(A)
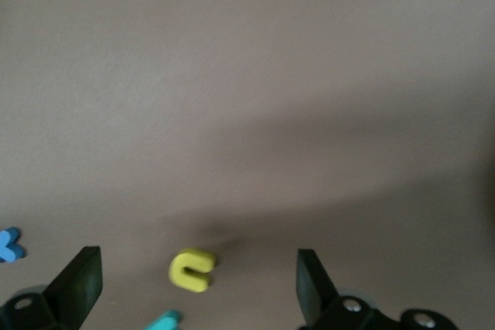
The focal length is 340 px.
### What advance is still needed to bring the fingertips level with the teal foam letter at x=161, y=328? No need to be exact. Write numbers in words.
Forty-two millimetres.

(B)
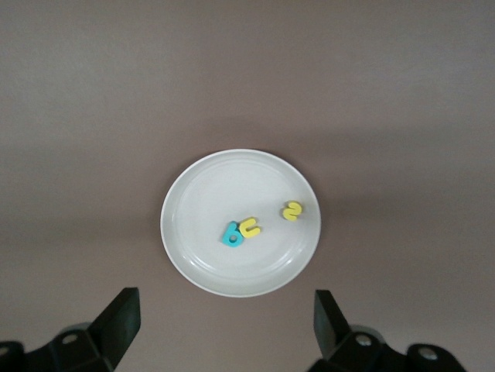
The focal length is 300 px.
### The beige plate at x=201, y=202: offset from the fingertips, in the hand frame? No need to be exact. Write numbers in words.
Left by forty-seven millimetres; up by fifteen millimetres; forward by two hundred twenty-three millimetres.

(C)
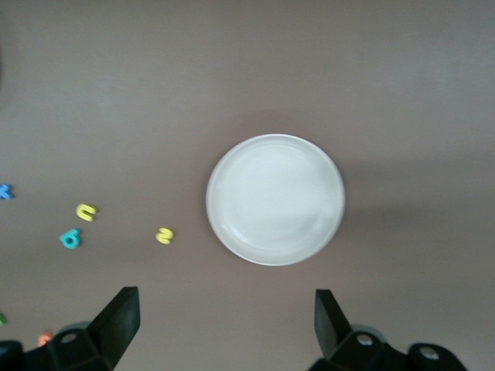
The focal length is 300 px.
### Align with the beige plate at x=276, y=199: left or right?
Right.

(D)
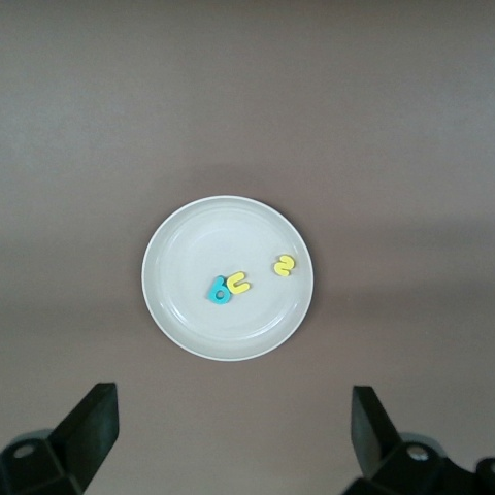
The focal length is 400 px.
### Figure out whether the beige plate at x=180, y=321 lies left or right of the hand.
Left.

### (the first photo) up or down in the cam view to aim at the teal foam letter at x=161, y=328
Down.

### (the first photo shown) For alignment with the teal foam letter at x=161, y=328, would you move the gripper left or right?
Left.

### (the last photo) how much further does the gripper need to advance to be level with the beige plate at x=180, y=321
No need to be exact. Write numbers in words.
Three hundred twenty millimetres.

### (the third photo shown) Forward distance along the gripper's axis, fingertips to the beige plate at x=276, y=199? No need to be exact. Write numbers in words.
Two hundred ninety-six millimetres.

